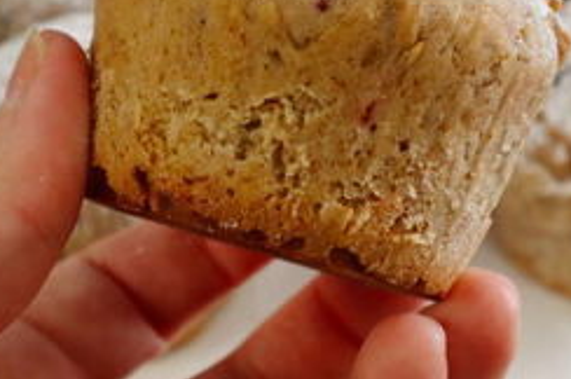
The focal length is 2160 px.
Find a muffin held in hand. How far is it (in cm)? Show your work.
Position in the image: (319, 69)
Endpoints: (99, 26), (534, 106)
Size in the image = sqrt((534 - 99)^2 + (106 - 26)^2) = 442 px
Actual size ≈ 6.2 cm
Distance from the camera = focal length * actual size / size in the image = 2160 * 6.2 / 442 = 30.3 cm
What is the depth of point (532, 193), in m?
0.424
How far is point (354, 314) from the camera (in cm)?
37.1
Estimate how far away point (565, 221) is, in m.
0.422
